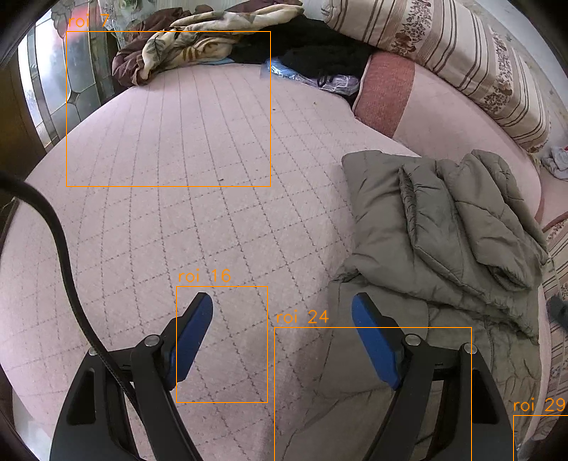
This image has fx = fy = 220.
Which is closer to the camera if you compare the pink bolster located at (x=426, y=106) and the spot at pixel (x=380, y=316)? the spot at pixel (x=380, y=316)
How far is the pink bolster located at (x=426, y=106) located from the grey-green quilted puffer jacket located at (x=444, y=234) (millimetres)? 398 millimetres
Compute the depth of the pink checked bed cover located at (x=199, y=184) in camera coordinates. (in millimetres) 230 millimetres
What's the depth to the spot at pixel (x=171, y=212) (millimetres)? 205 millimetres
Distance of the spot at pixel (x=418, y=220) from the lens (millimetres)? 180 millimetres
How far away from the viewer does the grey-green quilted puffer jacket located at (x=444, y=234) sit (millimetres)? 171 millimetres
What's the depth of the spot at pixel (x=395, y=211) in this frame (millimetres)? 196 millimetres
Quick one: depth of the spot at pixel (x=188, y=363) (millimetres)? 72 millimetres
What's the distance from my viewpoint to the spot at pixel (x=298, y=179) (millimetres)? 265 millimetres
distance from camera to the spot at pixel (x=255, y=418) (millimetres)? 124 millimetres
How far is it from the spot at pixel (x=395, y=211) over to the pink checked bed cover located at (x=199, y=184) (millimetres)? 211 millimetres
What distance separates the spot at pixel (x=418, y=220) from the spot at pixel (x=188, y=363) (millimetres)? 209 millimetres
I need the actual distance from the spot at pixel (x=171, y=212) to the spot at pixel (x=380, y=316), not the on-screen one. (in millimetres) 207 millimetres
